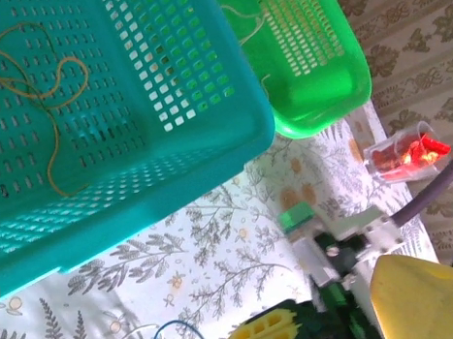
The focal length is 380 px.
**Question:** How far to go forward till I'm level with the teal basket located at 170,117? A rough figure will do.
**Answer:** Estimated 243mm.

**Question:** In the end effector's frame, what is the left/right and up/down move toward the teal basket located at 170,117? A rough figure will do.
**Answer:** Go 7mm to the left and 57mm down.

